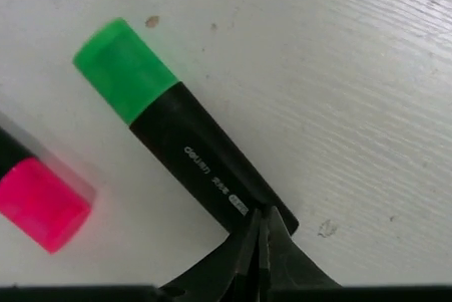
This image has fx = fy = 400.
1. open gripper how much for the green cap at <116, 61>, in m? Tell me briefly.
Edge to edge, the green cap at <116, 61> spans 0.033 metres.
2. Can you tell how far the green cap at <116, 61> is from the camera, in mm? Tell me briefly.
The distance from the camera to the green cap at <116, 61> is 143 millimetres.
